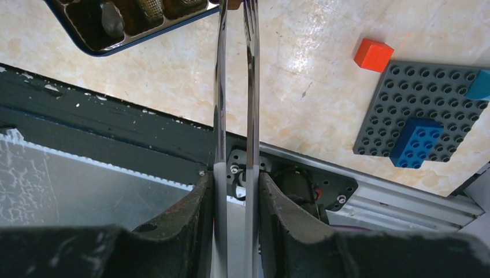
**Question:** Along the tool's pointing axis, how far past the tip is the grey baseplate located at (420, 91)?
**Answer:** Roughly 144 millimetres.

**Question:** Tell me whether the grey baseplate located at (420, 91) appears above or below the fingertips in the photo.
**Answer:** The grey baseplate located at (420, 91) appears above the fingertips in the photo.

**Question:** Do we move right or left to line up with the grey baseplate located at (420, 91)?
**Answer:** My answer: right.

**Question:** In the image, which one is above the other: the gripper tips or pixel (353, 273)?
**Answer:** In the image, the gripper tips are above pixel (353, 273).

